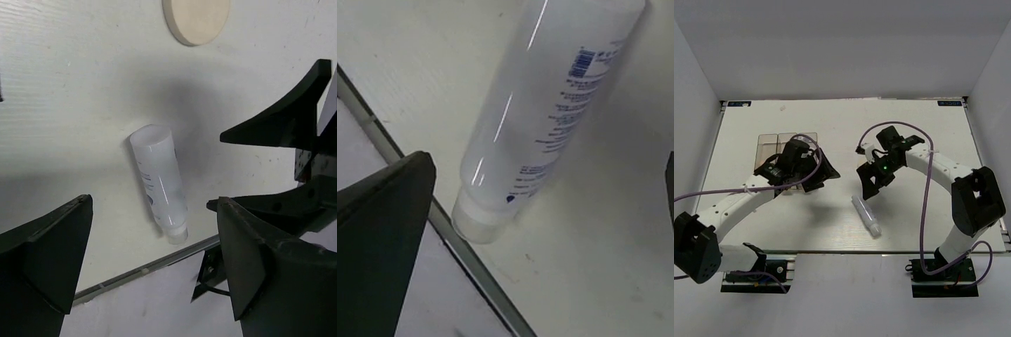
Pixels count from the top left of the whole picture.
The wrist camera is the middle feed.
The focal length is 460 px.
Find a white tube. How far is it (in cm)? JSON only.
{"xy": [551, 87], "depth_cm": 19.0}
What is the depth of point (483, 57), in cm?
24.6
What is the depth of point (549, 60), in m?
0.185
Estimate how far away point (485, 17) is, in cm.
23.5
